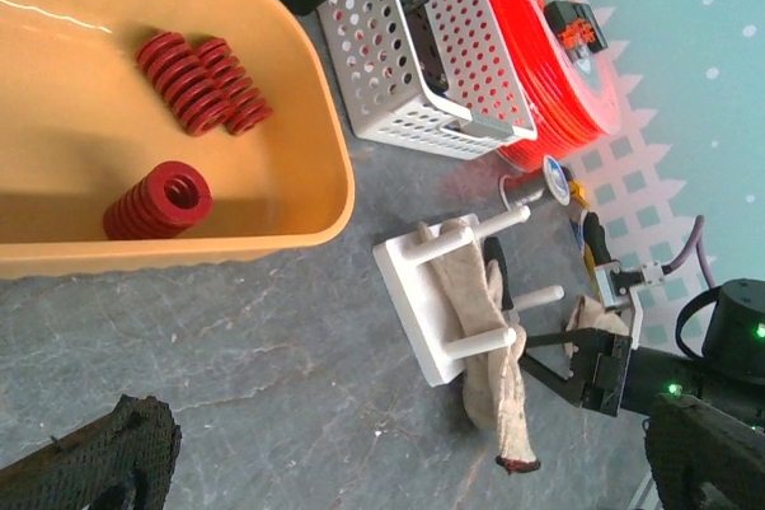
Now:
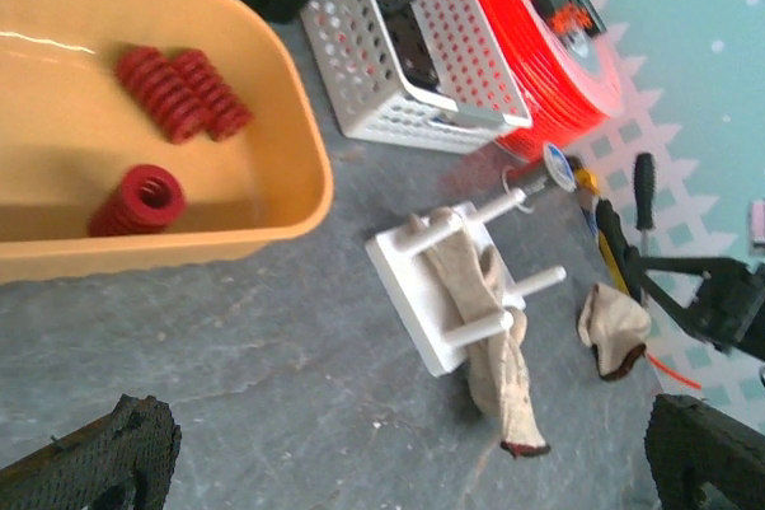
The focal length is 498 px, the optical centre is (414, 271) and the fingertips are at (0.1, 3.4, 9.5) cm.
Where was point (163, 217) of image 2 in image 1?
[189, 217]
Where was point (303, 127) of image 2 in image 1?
[327, 129]
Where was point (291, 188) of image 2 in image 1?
[311, 192]
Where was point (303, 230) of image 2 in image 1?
[324, 239]
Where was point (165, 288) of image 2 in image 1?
[178, 287]
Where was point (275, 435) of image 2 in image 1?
[281, 442]
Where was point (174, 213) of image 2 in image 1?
[201, 214]
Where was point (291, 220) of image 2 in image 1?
[312, 227]
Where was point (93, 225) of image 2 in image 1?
[111, 219]
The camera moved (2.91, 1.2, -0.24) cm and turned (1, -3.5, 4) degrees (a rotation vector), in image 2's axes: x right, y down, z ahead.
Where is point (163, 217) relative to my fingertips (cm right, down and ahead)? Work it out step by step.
Match in image 1: (189, 217)
Lens distortion: small
Without the rotation = (189, 217) rotated by (-1, 3.5, -4) degrees = (222, 241)
Shift in x = 222 − 163 = 59 px
Pixels from centre = 222 − 414 = -192 px
Depth = (focal length × move right − pixels from centre × move ahead) / shift = (498 × 2.91 − (-192) × (-0.24)) / 59 = (1449.18 − 46.08) / 59 = 1403.1 / 59 = 23.8 cm
Right of the camera ≈ -12.2 cm
Down from the camera ≈ -2.6 cm
Offset = (right, down, depth) − fingertips = (-12.2, -2.6, 23.8) − (0.1, 3.4, 9.5) = (-12.3, -6.0, 14.3) cm
Between the fingers? no
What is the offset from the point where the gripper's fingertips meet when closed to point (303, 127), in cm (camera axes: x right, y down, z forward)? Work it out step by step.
Match in image 1: (327, 129)
Lens distortion: small
Without the rotation = (327, 129) rotated by (-1, 3.5, -4) degrees = (349, 145)
Shift in x = 349 − 303 = 46 px
Pixels from centre = 349 − 414 = -65 px
Depth = (focal length × move right − pixels from centre × move ahead) / shift = (498 × 2.91 − (-65) × (-0.24)) / 46 = (1449.18 − 15.6) / 46 = 1433.58 / 46 = 31.2 cm
Right of the camera = (x − centre x) × depth / focal length = (303 − 414) × 31.2 / 498 = -7.0 cm
Down from the camera = (y − centre y) × depth / focal length = (127 − 271) × 31.2 / 498 = -9.0 cm
Offset = (right, down, depth) − fingertips = (-7.0, -9.0, 31.2) − (0.1, 3.4, 9.5) = (-7.1, -12.4, 21.7) cm
Between the fingers? no
